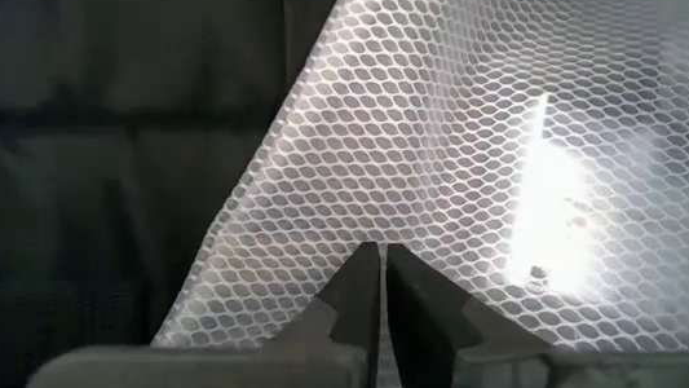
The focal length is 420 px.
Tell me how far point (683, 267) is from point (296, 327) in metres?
0.104

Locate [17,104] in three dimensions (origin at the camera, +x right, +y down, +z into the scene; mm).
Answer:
(-110, -30, 140)

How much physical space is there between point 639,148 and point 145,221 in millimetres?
152

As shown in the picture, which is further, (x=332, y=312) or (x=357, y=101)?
(x=357, y=101)

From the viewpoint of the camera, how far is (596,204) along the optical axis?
0.375 feet

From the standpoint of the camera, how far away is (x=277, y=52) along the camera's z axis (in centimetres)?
14.9

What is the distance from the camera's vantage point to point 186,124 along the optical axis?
14.4 centimetres

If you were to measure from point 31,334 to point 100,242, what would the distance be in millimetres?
34

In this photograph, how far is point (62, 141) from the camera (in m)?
0.140

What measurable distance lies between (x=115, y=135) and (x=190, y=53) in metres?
0.038

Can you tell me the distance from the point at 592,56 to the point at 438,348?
113 mm

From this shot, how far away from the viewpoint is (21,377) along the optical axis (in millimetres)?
128

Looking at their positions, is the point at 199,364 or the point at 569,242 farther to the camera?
the point at 569,242

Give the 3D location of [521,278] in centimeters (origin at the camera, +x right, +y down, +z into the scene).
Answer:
(4.6, 2.2, 10.9)

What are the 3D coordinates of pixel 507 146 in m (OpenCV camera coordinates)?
(0.047, -0.014, 0.121)

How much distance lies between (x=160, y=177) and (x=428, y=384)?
110mm

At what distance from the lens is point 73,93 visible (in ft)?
0.466

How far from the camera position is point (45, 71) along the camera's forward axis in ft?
0.467

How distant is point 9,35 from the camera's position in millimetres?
143

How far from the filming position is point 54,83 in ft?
0.466

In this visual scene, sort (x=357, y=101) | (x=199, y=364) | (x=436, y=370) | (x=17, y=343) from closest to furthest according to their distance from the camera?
(x=199, y=364), (x=436, y=370), (x=357, y=101), (x=17, y=343)

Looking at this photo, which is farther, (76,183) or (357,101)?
(76,183)

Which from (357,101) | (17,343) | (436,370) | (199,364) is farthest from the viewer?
(17,343)
